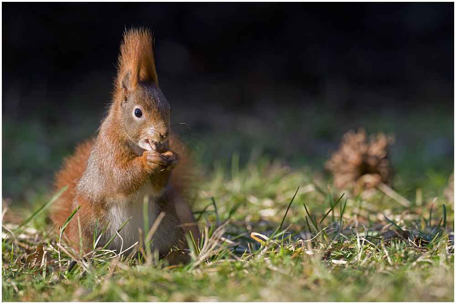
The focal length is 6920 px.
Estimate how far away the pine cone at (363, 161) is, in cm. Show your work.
Opposite edges: (324, 165), (391, 165)
Actual size ≈ 6.9 cm
Size in pixels = 391 - 324 = 67 px
Depth = focal length * actual size / size in pixels = 6920 * 6.9 / 67 = 712.7 cm
